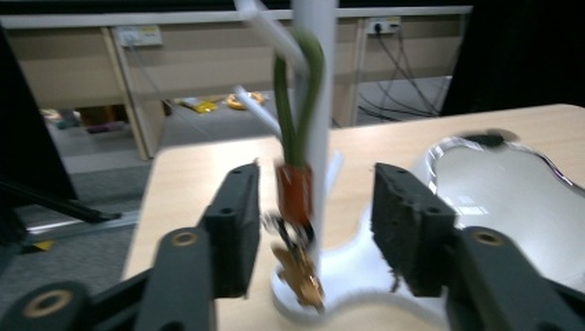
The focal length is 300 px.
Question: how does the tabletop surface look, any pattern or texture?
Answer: It's a light, smooth wood-look surface.

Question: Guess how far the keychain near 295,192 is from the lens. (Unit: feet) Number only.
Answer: 0.4

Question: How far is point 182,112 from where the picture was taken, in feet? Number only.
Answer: 6.9

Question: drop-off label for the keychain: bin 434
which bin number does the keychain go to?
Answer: The keychain goes to bin 434.

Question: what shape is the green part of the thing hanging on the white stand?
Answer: a narrow loop

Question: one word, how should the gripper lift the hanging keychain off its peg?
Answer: gently

